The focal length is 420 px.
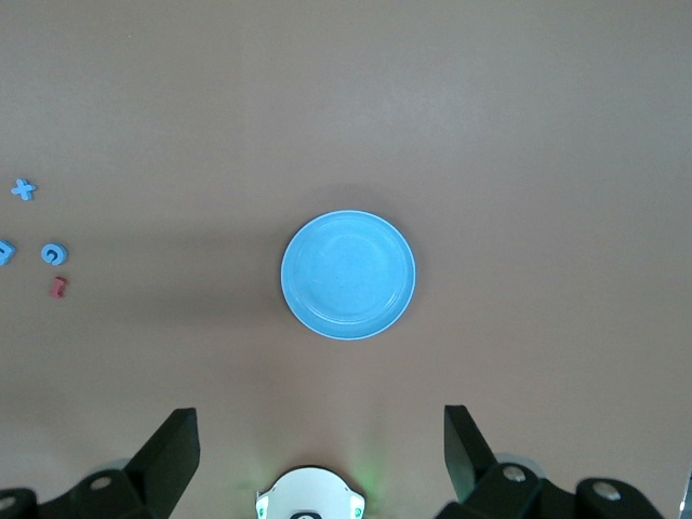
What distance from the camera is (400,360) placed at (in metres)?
0.672

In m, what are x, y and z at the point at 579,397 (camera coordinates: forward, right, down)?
(0.693, 0.385, 0.228)

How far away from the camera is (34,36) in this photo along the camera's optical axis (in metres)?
0.552

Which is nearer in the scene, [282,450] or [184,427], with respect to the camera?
[184,427]

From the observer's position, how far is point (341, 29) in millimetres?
556

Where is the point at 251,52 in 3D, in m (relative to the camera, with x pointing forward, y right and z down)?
(0.561, -0.131, -0.282)

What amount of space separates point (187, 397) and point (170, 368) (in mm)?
58

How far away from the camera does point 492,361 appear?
675mm

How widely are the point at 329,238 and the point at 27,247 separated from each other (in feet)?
1.480

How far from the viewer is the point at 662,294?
652 mm

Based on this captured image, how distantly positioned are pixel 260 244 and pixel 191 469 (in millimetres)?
496

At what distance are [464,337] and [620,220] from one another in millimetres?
293

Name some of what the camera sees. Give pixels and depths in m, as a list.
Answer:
- blue plate (348,275): 0.632 m

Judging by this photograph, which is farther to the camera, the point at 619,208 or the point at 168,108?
the point at 619,208

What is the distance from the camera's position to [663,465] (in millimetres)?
728

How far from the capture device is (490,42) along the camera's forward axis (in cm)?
56.3

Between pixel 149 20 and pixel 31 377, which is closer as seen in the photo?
pixel 149 20

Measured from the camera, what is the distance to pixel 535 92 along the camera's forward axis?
0.579 meters
